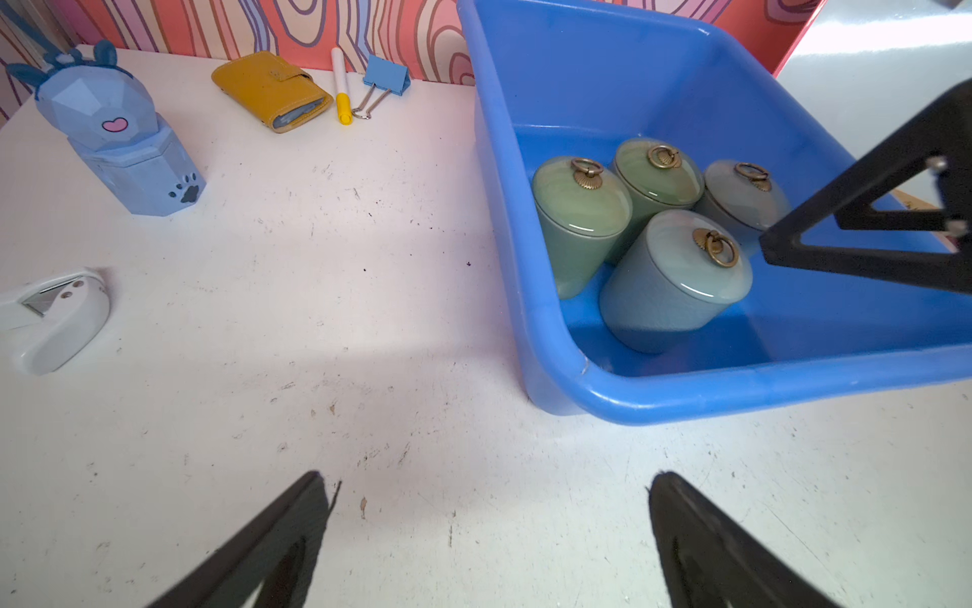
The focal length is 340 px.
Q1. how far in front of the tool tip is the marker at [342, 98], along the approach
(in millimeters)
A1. 378 mm

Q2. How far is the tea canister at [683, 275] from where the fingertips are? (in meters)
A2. 0.198 m

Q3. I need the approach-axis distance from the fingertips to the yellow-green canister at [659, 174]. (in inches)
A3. 9.0 in

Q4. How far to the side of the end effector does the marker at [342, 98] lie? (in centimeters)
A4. Left 16.4 cm

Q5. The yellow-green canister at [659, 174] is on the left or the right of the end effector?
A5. Right

